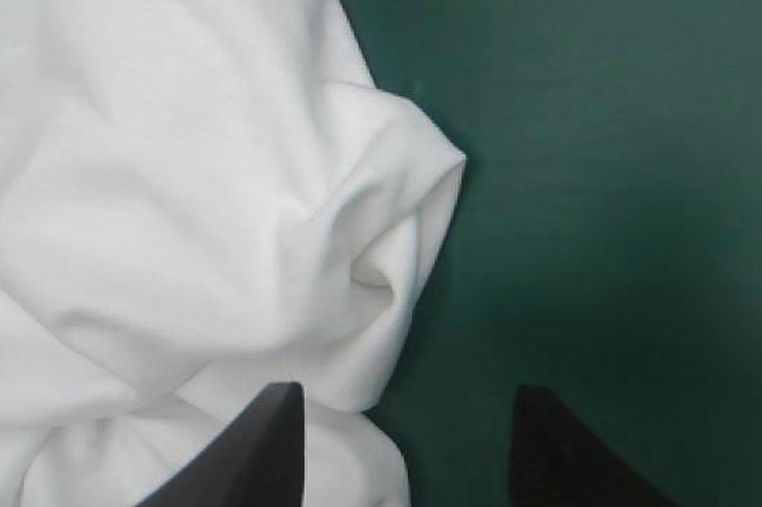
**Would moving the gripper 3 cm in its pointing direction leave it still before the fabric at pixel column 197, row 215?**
yes

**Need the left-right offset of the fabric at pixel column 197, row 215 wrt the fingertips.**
5.3 cm to the left

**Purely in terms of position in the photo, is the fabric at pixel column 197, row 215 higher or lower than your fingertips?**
higher

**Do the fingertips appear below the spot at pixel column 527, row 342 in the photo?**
yes

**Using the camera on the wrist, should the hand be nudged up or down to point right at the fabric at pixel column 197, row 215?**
up

